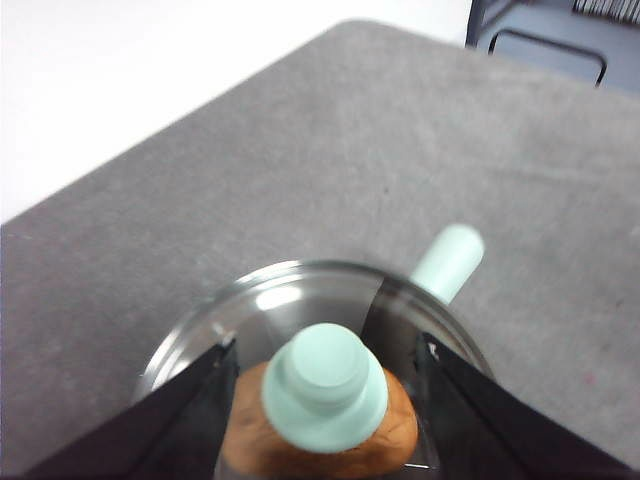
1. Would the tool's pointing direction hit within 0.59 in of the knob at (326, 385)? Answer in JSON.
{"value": false}
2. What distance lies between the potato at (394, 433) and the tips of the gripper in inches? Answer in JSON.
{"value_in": 3.6}
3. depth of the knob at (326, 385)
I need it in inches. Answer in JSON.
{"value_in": 6.4}
